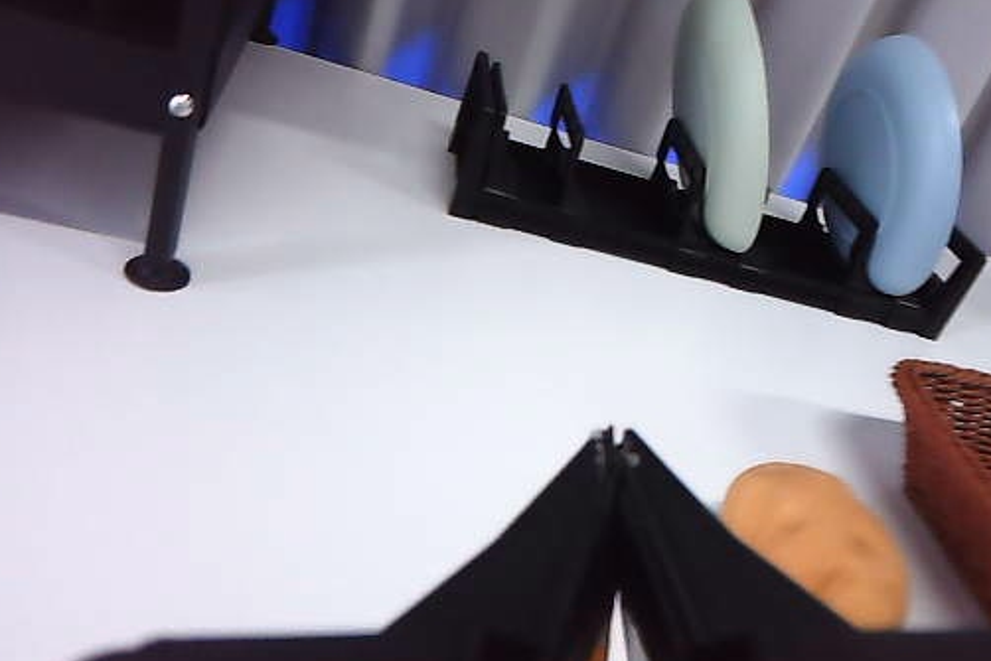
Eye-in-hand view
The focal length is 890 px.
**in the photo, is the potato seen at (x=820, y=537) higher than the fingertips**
No.

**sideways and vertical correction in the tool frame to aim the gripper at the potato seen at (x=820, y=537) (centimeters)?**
You'd move 8.2 cm to the right and 15.1 cm down.

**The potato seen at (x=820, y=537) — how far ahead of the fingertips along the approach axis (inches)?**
That'd be 7.3 in.

